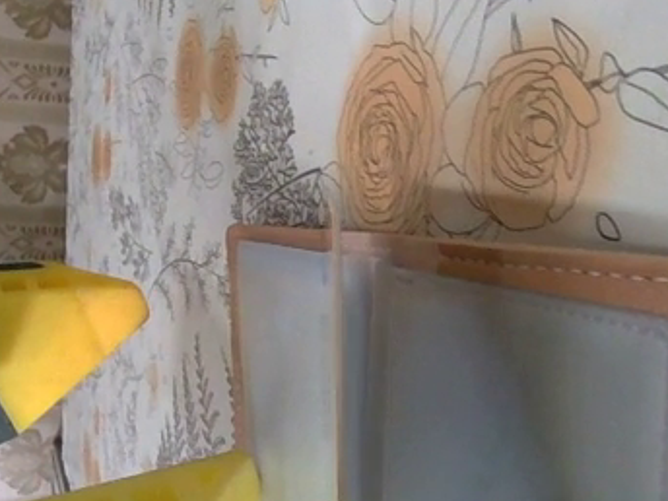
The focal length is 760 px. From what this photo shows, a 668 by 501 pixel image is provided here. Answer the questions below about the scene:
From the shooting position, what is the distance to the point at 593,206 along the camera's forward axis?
0.097 m

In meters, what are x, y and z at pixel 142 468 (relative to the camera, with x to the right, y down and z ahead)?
(-0.088, 0.100, 0.347)

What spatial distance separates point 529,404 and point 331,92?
0.092 meters

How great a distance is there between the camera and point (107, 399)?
1.433 ft

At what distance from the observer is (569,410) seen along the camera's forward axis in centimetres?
9.1

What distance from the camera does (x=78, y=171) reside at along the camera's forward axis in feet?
1.761

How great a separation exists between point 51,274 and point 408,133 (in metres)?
0.162

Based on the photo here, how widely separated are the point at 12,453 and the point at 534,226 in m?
0.715

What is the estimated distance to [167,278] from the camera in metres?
0.303

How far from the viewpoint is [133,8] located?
36.7 centimetres

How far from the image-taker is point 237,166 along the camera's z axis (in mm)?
224

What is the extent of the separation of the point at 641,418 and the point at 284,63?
13.5cm

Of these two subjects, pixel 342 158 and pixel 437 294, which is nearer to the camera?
pixel 437 294

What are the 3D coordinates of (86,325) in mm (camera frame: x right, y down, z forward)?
(-83, 25, 254)

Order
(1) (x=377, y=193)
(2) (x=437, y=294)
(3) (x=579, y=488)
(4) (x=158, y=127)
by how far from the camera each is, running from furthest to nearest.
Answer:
(4) (x=158, y=127)
(1) (x=377, y=193)
(2) (x=437, y=294)
(3) (x=579, y=488)

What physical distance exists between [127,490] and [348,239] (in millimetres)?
74

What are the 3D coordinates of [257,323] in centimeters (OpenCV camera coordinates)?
(-1.8, 1.7, 17.5)

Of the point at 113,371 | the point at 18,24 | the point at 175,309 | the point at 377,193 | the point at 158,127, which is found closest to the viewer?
the point at 377,193

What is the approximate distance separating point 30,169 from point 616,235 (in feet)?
2.139

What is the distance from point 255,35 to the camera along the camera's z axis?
210mm

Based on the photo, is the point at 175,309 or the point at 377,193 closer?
the point at 377,193

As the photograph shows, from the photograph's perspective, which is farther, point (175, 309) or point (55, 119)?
point (55, 119)

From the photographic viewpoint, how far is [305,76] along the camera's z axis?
0.588 feet
